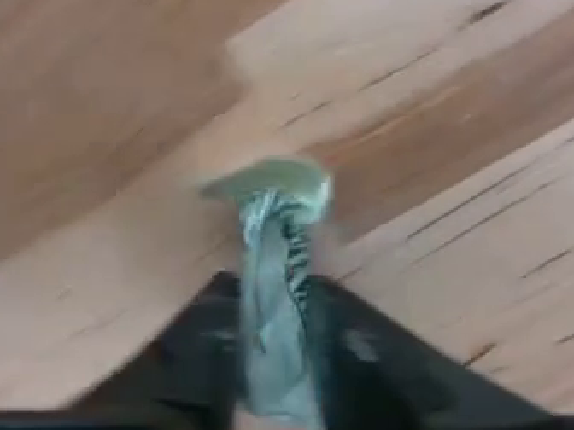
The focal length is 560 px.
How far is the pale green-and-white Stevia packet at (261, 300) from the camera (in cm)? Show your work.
Actual size ≈ 4.6 cm
Opposite edges: (257, 414), (268, 158)
Size in pixels = √((268 - 257)² + (414 - 158)²) = 256 px
Distance from the camera = focal length · actual size / size in pixels = 560 · 4.6 / 256 = 10.1 cm
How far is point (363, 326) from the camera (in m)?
0.082
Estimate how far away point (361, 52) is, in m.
0.090
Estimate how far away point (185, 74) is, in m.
0.090
